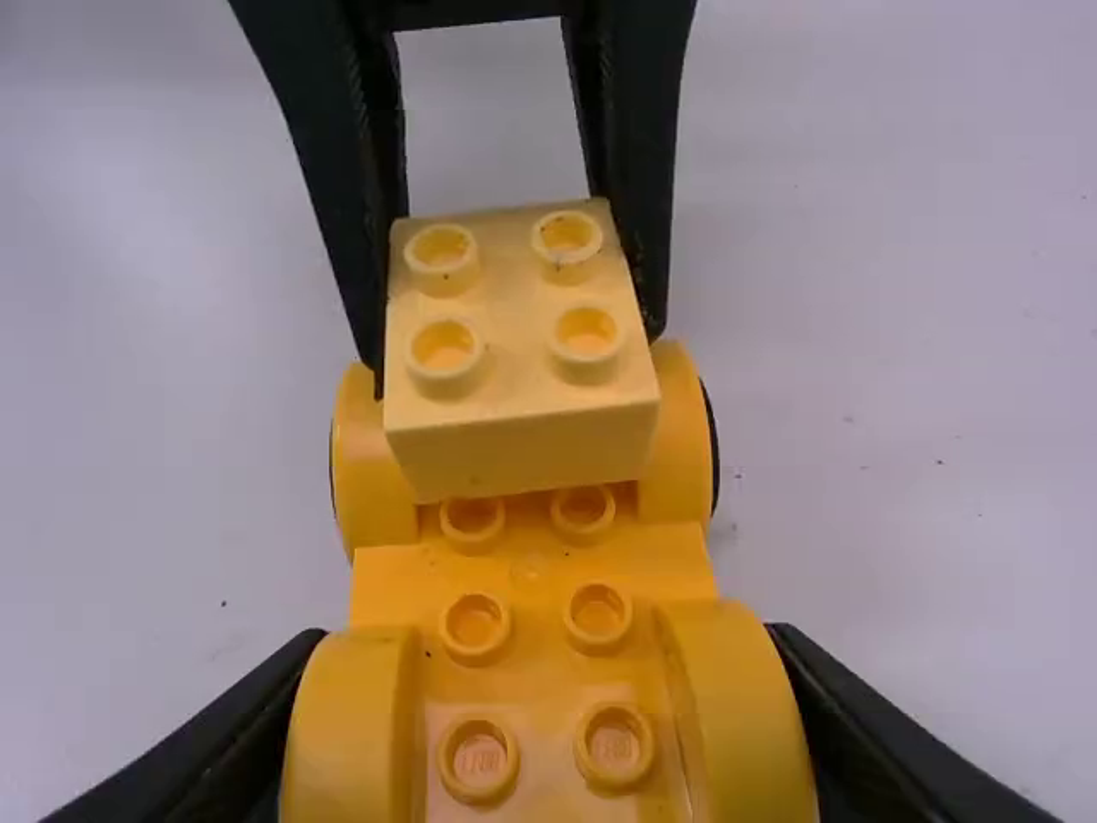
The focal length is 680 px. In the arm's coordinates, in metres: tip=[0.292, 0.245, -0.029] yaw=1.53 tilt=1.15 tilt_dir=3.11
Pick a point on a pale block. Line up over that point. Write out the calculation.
Pale block: pixel (516, 343)
Where the gripper would land: (555, 666)
Gap right in the picture ~ -0.003 m
Gap up in the picture ~ 0.028 m
Picture right, in the arm's axes = (cos(yaw), sin(yaw)) = (cos(1.53), sin(1.53)) = (0.041, 0.999)
Picture up, in the arm's axes = (-sin(yaw), cos(yaw)) = (-0.999, 0.041)
Move = gap right * picture right + gap up * picture up = -0.003 * (0.041, 0.999) + 0.028 * (-0.999, 0.041) = (-0.028, -0.002) m
New position = tip + move = (0.292, 0.245) + (-0.028, -0.002) = (0.264, 0.243) m
Length of the move = sqrt((-0.028)**2 + (-0.002)**2) = 0.028 m
Lined up before the move (within 0.02 m)? 0.028 >= 0.02, so no
